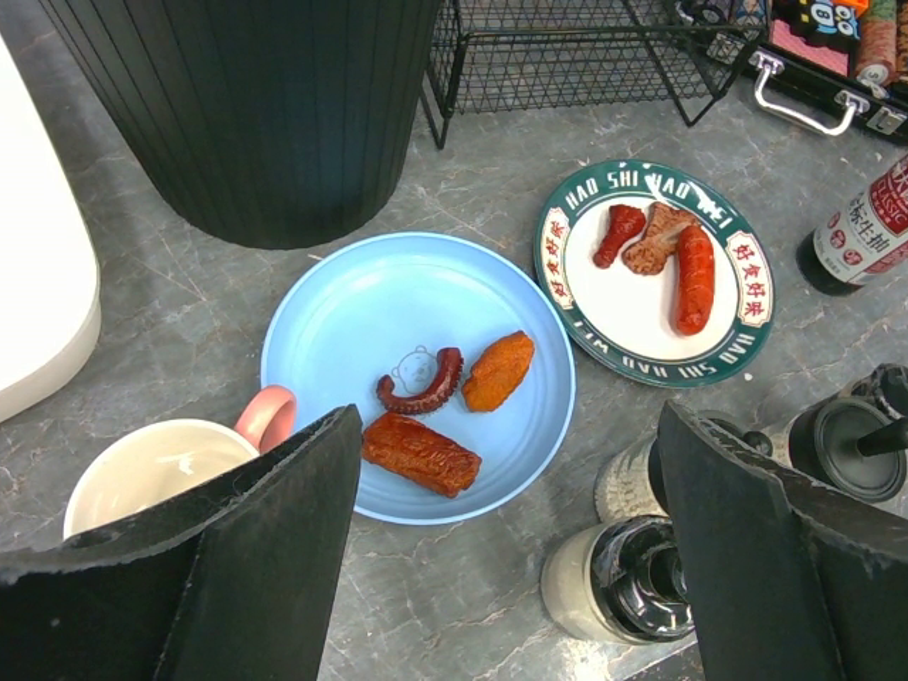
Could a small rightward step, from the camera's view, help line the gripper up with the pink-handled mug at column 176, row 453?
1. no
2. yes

1. no

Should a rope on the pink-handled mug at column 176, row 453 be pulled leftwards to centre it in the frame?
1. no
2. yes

1. no

